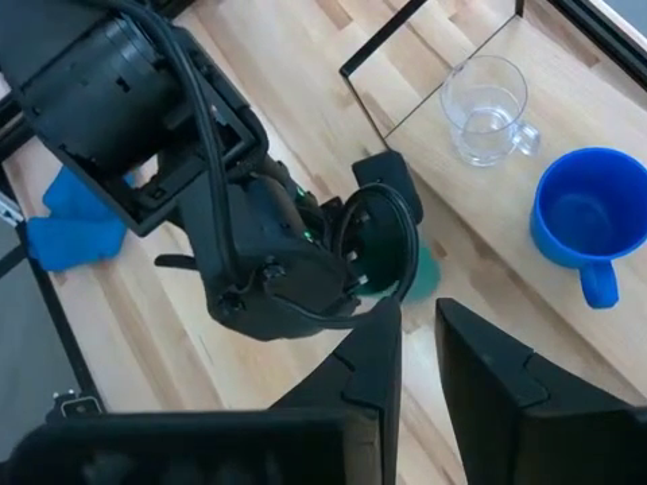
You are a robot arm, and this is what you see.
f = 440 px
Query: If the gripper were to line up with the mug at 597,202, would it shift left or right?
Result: I'm going with right.
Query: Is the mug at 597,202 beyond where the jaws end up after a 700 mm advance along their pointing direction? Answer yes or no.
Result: No.
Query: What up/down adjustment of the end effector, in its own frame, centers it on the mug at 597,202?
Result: You'd move 51 mm down.
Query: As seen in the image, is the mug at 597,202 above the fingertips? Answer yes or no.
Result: Yes.
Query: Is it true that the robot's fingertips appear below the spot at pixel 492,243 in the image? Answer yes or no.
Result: Yes.
